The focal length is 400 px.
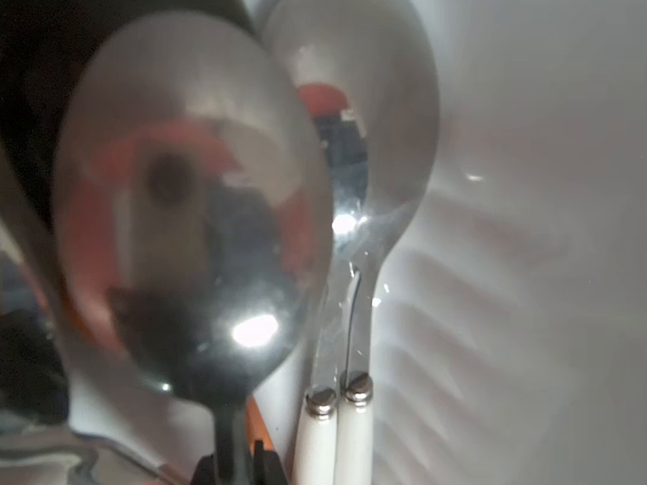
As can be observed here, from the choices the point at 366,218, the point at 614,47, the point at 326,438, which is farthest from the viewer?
the point at 326,438

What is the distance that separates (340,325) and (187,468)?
55 mm

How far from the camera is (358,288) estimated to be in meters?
0.101

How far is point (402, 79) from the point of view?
82 millimetres

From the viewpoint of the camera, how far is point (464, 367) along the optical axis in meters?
0.108

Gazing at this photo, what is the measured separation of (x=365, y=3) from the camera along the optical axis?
0.240 feet

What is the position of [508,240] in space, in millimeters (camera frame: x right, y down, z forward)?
(35, 0, 90)

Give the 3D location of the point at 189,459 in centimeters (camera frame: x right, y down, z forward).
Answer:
(-3.5, 5.4, 10.1)

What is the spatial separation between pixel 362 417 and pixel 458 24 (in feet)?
0.311

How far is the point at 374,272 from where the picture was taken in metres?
0.102

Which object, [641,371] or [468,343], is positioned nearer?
[641,371]

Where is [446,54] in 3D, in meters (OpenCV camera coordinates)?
(0.022, -0.034, 0.084)

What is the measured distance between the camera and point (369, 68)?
7.8 centimetres

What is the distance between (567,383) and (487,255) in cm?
2.6

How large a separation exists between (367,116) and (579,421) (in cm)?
6.8

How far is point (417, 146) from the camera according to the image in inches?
3.54

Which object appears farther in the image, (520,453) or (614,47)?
(520,453)

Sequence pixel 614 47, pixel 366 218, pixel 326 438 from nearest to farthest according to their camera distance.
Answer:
1. pixel 614 47
2. pixel 366 218
3. pixel 326 438

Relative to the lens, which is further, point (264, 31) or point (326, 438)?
point (326, 438)

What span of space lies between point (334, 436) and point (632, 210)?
0.287ft

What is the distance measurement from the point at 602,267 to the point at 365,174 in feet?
0.136

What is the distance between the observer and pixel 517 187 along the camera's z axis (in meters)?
0.085

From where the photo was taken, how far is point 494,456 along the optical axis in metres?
0.108
